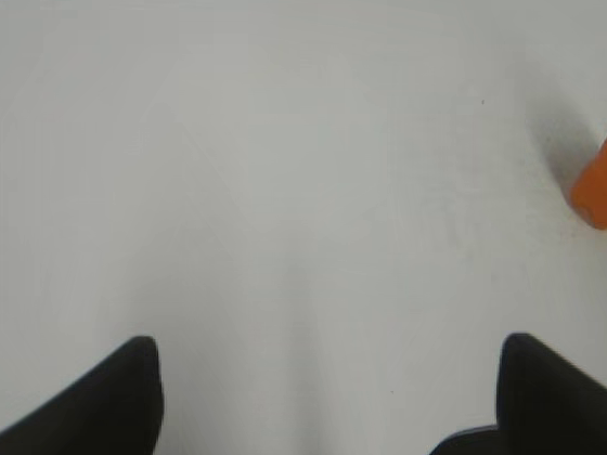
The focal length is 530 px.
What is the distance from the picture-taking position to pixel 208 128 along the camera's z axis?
529 millimetres

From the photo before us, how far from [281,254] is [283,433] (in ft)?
0.469

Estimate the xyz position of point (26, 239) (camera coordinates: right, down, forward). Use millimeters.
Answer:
(-229, 10, 452)

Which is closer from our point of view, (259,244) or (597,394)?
(597,394)

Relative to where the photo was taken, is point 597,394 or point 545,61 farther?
point 545,61

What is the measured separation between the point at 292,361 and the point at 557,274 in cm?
22.6

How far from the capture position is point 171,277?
16.94 inches

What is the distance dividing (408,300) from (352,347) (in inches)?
2.35

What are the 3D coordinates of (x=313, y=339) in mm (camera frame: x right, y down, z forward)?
(8, 84, 399)

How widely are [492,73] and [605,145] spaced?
0.613 ft

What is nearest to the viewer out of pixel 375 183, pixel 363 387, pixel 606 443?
pixel 606 443

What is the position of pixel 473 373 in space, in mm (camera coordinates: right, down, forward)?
(121, 104, 382)

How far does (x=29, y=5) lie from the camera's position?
652 mm

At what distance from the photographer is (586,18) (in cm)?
62.9

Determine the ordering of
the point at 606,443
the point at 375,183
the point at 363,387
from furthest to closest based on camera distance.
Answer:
1. the point at 375,183
2. the point at 363,387
3. the point at 606,443

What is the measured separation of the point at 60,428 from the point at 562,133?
1.781ft

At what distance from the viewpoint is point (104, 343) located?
1.305 feet

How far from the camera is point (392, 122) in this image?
533 mm

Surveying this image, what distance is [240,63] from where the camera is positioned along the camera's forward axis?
1.926ft

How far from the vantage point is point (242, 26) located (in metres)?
0.626

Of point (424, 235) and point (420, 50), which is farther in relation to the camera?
point (420, 50)

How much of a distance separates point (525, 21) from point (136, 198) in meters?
0.490

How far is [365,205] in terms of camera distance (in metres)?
0.472
